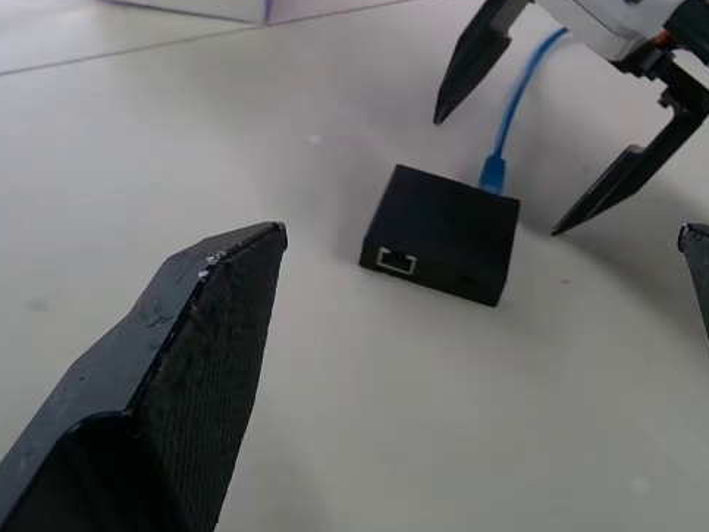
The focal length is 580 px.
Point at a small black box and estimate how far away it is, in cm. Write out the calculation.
Position in the image: (439, 234)
Opposite edges: (375, 214), (510, 255)
Size in pixels = √((510 − 375)² + (255 − 214)²) = 141 px
Real size ≈ 5.5 cm
Distance = focal length × real size / size in pixels = 580 × 5.5 / 141 = 22.6 cm
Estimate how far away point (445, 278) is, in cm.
22.2
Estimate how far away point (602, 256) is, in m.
0.257
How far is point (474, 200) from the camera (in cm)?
24.2
